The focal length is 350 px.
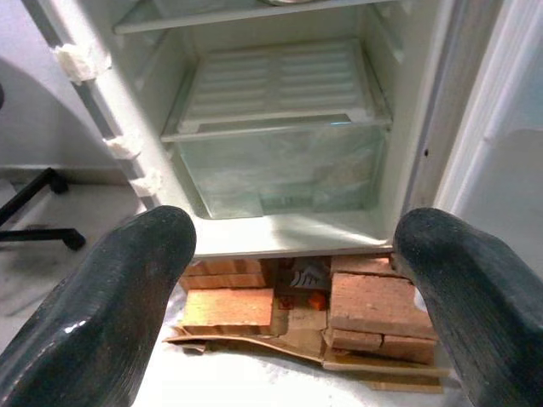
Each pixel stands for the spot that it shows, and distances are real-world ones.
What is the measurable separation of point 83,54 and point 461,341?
459 mm

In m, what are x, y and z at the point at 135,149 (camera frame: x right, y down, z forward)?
(-0.198, -0.078, 0.500)

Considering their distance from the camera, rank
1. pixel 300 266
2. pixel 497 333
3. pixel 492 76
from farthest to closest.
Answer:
1. pixel 300 266
2. pixel 492 76
3. pixel 497 333

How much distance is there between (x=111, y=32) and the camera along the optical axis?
0.446 meters

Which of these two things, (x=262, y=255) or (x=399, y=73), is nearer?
(x=399, y=73)

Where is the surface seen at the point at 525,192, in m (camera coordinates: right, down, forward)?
(0.253, -0.011, 0.340)

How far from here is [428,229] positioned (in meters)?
0.085

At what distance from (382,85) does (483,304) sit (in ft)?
1.814

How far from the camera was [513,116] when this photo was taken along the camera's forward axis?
27.6 cm

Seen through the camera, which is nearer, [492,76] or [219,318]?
[492,76]

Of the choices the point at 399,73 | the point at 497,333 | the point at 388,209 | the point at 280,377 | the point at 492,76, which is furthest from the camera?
the point at 280,377

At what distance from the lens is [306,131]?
22.00 inches

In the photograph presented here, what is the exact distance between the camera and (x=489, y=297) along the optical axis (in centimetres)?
6.3

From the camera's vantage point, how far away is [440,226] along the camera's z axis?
8.3 cm

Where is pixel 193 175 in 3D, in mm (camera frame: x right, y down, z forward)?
(-145, -51, 639)

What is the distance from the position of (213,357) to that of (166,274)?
783 mm

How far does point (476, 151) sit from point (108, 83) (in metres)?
0.429

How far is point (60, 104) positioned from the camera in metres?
0.965

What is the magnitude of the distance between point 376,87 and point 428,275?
0.537 m

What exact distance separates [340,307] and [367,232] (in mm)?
154

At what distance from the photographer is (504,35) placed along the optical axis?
248 mm

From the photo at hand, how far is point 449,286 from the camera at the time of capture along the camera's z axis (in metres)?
0.077

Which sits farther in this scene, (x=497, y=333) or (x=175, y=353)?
(x=175, y=353)
